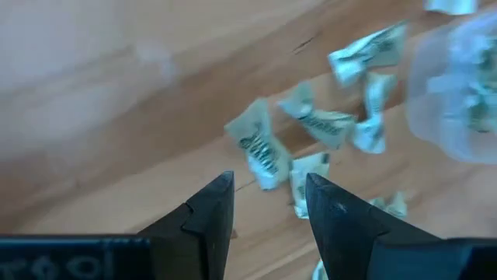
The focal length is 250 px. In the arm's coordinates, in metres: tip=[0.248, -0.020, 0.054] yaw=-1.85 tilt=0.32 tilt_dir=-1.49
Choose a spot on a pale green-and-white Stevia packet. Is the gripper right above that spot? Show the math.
Pale green-and-white Stevia packet: at (375, 50)
Spot straight below the gripper: (238, 150)
Offset right in the picture ≈ 0.089 m
Offset up in the picture ≈ 0.064 m
Picture right, in the arm's axes = (cos(yaw), sin(yaw)) = (cos(-1.85), sin(-1.85)) = (-0.276, -0.961)
Picture up, in the arm's axes = (-sin(yaw), cos(yaw)) = (0.961, -0.276)
Move = offset right × picture right + offset up × picture up = 0.089 × (-0.276, -0.961) + 0.064 × (0.961, -0.276) = (0.037, -0.103) m
New position = tip + move = (0.248, -0.020) + (0.037, -0.103) = (0.285, -0.123) m
Distance to move = √(0.037² + (-0.103)²) = 0.109 m
Lined up (within 0.02 m)? 0.109 ≥ 0.02, so no
